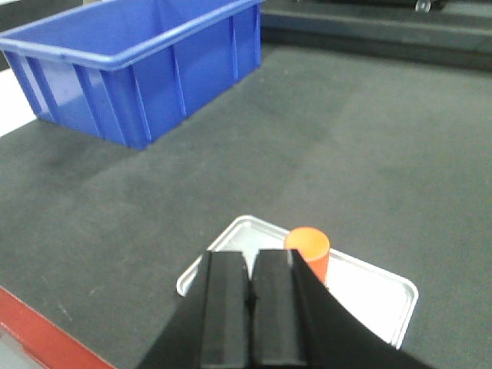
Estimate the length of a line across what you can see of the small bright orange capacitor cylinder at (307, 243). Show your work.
Real span ≈ 4.7 cm
Edges: (293, 230), (328, 262)
Span in the image = √((328 − 293)² + (262 − 230)²) = 47 px
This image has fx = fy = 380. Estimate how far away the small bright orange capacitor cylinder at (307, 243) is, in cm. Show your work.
Depth = focal length × real span ÷ span in the image = 380 × 4.7 ÷ 47 = 38.0 cm
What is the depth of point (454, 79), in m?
0.812
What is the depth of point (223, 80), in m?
0.839
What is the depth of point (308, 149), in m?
0.650
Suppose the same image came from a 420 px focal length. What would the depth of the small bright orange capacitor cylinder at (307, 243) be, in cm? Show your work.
Depth = focal length × real span ÷ span in the image = 420 × 4.7 ÷ 47 = 42.0 cm
